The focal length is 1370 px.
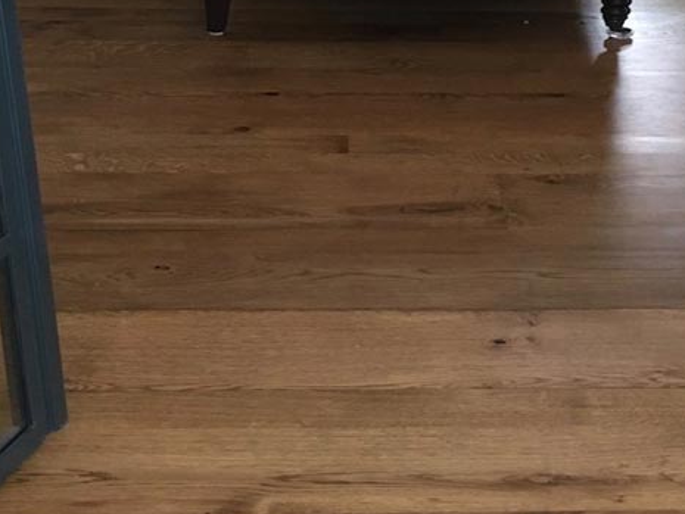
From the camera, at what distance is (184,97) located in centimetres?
327

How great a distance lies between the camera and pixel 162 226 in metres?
2.67

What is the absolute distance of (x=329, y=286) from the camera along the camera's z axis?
245 cm

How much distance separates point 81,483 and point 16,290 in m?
0.29

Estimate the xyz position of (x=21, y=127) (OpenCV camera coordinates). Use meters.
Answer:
(-0.40, -0.16, 1.78)

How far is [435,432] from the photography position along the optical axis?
6.69 feet

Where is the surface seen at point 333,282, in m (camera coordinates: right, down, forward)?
(-0.01, 0.04, 2.46)

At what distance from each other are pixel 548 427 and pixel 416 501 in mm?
268

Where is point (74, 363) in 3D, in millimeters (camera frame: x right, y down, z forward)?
(-421, 169, 2230)

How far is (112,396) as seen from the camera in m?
2.14

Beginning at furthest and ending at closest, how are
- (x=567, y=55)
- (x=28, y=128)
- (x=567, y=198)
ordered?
(x=567, y=55), (x=567, y=198), (x=28, y=128)

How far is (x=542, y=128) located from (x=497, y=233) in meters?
0.55

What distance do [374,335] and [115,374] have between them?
421mm

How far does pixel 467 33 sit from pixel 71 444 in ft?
6.52

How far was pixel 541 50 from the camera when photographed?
3.55 m

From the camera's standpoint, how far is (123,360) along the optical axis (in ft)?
7.34

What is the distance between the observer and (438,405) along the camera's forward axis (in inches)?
82.7

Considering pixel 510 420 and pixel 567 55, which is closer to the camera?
pixel 510 420

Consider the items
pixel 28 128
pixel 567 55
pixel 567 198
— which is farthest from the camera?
pixel 567 55

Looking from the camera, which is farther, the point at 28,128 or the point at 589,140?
the point at 589,140

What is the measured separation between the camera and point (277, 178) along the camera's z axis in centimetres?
286

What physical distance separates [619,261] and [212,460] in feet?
3.02

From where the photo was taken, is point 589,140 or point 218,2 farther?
point 218,2
